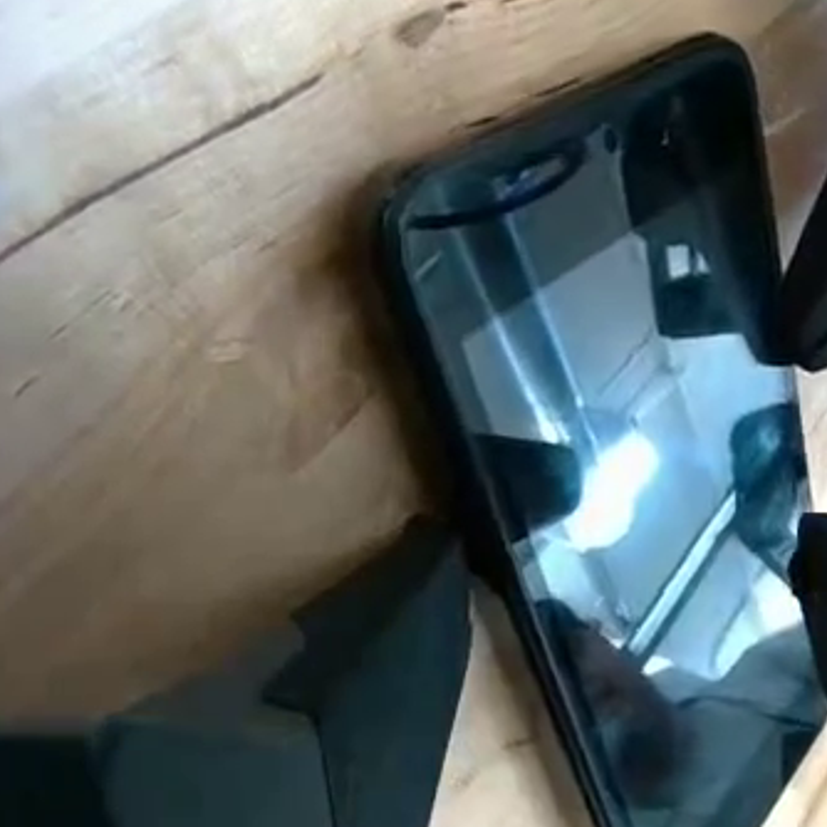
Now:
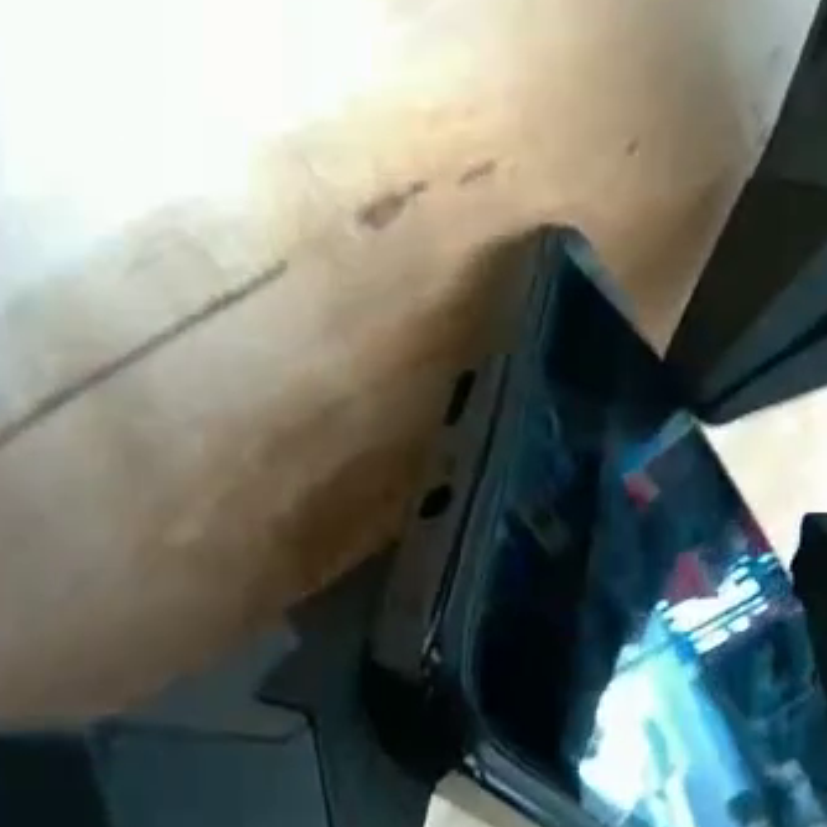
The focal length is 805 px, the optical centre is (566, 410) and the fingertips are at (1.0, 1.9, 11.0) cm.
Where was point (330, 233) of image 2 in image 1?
[366, 46]
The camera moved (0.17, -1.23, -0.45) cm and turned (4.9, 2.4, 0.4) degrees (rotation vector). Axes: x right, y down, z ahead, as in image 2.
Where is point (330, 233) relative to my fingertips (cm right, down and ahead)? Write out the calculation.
Same point in image 1: (366, 46)
Lens distortion: small
With the camera's turn undone = (366, 46) rotated by (-4.9, -2.4, -0.4) degrees = (335, 124)
Disparity in y = 124 - 233 = -109 px
Pixels from centre = 124 - 410 = -286 px
Depth = (focal length * move down - pixels from centre * move ahead) / disparity = (805 * (-1.23) - (-286) * (-0.45)) / (-109) = (-990.15 - 128.7) / (-109) = -1118.85 / (-109) = 10.3 cm
Right of the camera = (x - centre x) * depth / focal length = (330 - 566) * 10.3 / 805 = -3.0 cm
Down from the camera = (y - centre y) * depth / focal length = (233 - 410) * 10.3 / 805 = -2.3 cm
From the fingertips = (right, down, depth) - fingertips = (-3.0, -2.3, 10.3) - (1.0, 1.9, 11.0) = (-4.0, -4.2, -0.7) cm
Between the fingers? no
